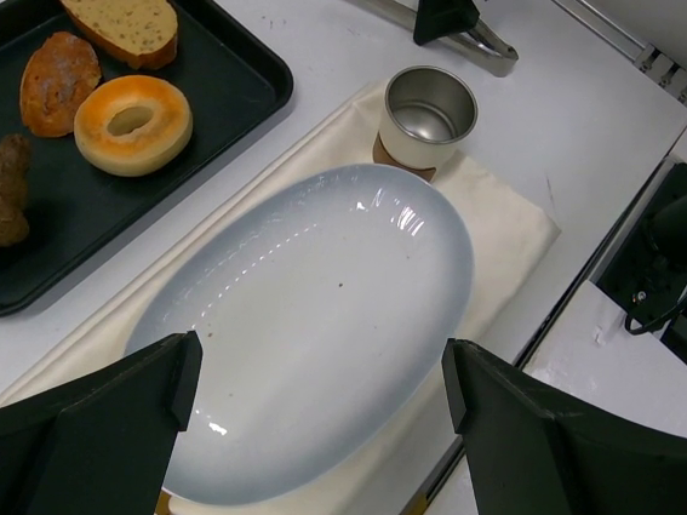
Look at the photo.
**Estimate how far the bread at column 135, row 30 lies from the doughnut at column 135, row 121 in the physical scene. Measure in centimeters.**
9.8 centimeters.

